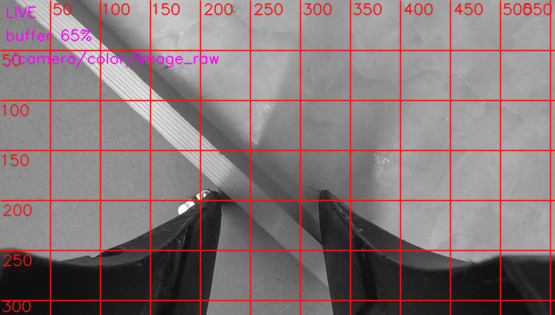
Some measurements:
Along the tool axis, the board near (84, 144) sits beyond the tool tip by 3 centimetres.
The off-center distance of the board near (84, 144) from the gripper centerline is 11 centimetres to the left.
